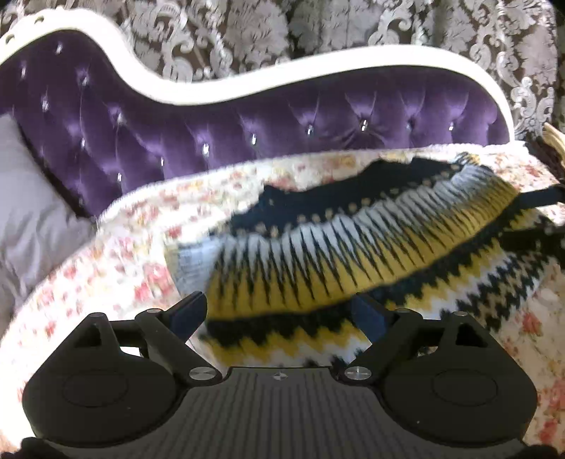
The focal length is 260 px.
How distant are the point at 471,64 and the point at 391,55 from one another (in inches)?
7.43

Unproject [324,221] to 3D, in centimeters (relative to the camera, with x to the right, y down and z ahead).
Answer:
(4.2, -1.5, 24.9)

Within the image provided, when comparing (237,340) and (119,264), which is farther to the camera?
(119,264)

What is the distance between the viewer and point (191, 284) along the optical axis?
212 mm

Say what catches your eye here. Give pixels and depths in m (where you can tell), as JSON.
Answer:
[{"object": "purple tufted headboard", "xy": [247, 120], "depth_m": 0.417}, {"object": "knitted sweater", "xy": [353, 254], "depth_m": 0.209}, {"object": "grey pillow", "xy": [28, 212]}, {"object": "floral bedspread", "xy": [124, 275], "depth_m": 0.261}]

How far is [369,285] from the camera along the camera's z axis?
18.7 centimetres

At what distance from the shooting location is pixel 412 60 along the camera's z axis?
0.349 meters

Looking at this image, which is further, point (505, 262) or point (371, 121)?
point (371, 121)

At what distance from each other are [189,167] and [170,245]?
21.1 cm

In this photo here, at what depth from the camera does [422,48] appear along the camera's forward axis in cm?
33.9

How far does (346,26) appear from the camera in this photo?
0.337 m

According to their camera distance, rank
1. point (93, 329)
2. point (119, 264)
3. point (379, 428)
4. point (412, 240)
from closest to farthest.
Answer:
point (379, 428), point (93, 329), point (412, 240), point (119, 264)

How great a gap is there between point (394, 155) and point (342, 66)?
17.8 centimetres

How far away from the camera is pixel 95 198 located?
0.437 meters

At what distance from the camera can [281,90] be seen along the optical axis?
1.299ft

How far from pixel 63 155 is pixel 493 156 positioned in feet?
2.757

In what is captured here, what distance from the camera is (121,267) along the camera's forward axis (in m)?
0.274

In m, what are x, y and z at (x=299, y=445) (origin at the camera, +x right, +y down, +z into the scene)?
(0.004, 0.043, 0.041)
